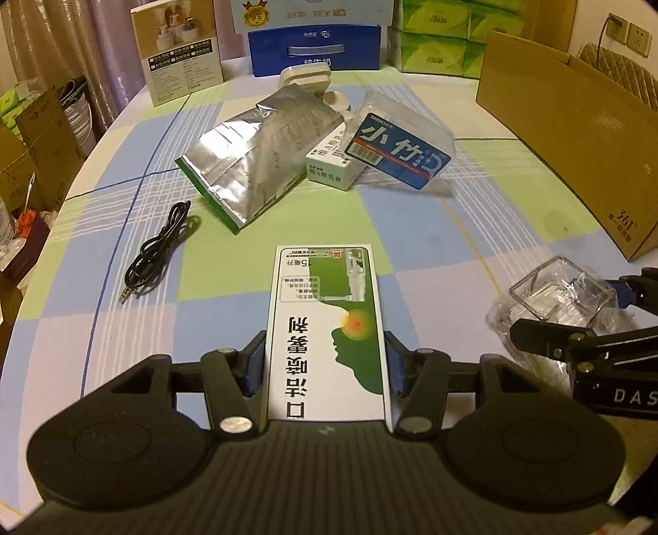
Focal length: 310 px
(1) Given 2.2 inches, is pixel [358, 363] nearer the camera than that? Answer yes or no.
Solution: No
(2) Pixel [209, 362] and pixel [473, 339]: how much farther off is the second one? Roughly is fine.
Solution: 3 inches
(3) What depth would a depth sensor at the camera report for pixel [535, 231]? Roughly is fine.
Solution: 9 inches
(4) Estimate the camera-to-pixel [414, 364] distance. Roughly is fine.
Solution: 4 inches
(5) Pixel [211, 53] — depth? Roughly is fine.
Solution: 15 inches
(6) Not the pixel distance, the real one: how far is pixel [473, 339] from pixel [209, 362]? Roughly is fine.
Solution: 6 inches
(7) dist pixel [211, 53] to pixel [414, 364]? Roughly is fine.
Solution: 21 inches
